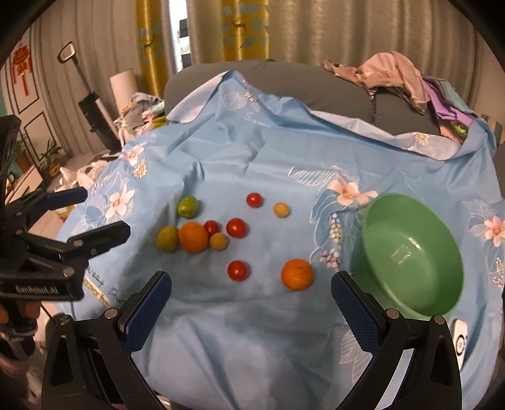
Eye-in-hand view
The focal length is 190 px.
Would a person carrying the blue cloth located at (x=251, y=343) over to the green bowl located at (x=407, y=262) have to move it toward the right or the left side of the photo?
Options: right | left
right

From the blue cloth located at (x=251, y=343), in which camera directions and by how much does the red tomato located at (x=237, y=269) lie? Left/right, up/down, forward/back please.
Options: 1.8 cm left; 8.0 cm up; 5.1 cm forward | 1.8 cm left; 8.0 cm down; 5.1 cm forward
1.8 cm left; 8.0 cm up; 5.1 cm forward

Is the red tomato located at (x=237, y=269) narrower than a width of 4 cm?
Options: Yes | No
Yes

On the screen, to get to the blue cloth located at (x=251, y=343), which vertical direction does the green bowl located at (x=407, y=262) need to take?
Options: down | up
down

